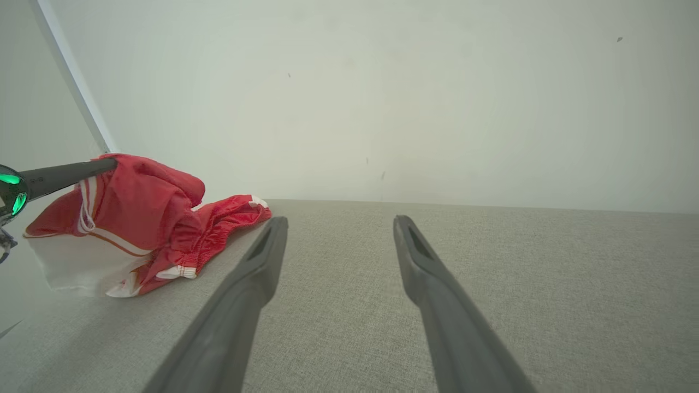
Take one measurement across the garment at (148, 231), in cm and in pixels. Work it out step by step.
Physical size ≈ 14.3 cm
Endpoints: (102, 173), (185, 277)
Apparent size = √((185 − 102)² + (277 − 173)²) = 133 px
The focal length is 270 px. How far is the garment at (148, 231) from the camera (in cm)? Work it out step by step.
Distance from the camera = focal length × physical size / apparent size = 270 × 14.3 / 133 = 29.0 cm
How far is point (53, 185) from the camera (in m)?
0.232
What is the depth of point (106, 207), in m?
0.280
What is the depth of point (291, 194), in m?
0.707
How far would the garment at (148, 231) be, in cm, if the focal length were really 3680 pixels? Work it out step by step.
Distance from the camera = focal length × physical size / apparent size = 3680 × 14.3 / 133 = 395.7 cm
